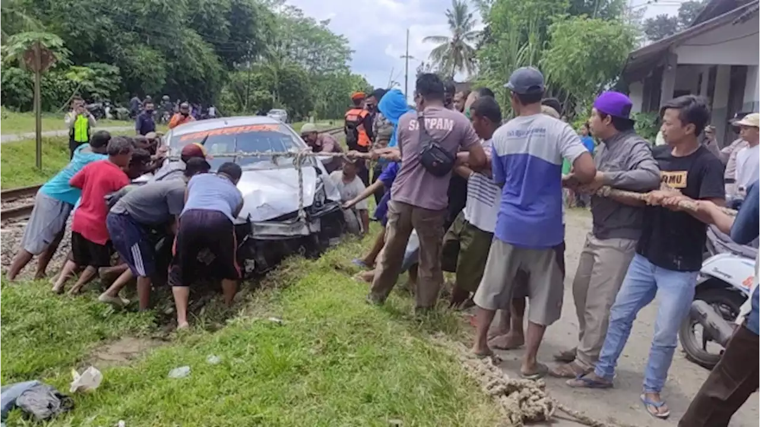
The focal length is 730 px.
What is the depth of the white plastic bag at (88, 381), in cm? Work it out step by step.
Opposite edges: (72, 378), (102, 378)
True size: about 18.1 cm
Apparent size = 102 - 72 = 30 px
Distance from the camera = focal length * true size / apparent size = 730 * 18.1 / 30 = 440.4 cm
